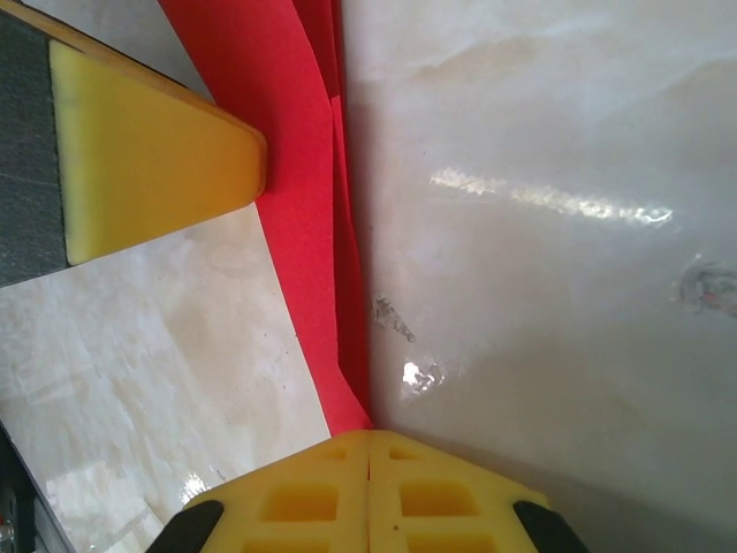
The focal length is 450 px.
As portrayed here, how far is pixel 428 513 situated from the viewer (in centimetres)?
7.2

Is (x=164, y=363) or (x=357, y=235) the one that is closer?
(x=357, y=235)

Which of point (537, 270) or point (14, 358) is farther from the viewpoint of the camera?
point (14, 358)

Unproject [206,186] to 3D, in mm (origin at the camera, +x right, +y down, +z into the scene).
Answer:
(-31, -18, 86)

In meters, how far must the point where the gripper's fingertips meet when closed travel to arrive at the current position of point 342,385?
0.015

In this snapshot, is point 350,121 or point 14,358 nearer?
point 350,121

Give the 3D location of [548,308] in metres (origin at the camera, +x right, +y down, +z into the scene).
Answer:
(0.028, 0.004, 0.069)

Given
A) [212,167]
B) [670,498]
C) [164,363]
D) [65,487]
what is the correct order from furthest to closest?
1. [65,487]
2. [164,363]
3. [212,167]
4. [670,498]

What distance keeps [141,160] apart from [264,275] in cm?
4.4

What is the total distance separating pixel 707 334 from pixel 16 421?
0.378m

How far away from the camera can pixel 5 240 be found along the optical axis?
6.6cm

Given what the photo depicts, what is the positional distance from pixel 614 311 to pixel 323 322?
0.055 m

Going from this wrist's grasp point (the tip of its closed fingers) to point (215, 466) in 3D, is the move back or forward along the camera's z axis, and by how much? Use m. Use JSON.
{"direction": "forward", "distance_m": 0.043}

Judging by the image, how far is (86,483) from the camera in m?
0.216

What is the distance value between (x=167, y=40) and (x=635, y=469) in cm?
15.6

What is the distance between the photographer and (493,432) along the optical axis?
77 mm

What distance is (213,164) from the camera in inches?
3.40

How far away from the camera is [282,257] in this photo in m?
0.103

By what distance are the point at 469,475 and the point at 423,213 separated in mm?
45

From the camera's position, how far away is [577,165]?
0.213 ft

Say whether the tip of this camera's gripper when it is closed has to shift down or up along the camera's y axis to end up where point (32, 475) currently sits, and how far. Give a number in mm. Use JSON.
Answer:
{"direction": "down", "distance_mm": 87}

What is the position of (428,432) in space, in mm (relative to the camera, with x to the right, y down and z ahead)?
(11, 29, 85)

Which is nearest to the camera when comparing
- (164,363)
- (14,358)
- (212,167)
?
(212,167)

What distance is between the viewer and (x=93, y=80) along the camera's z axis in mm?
67

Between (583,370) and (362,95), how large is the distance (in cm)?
6.4

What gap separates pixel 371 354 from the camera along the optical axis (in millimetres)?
93

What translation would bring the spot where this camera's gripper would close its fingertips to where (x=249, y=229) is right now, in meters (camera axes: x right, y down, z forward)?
(-0.031, -0.048, 0.022)
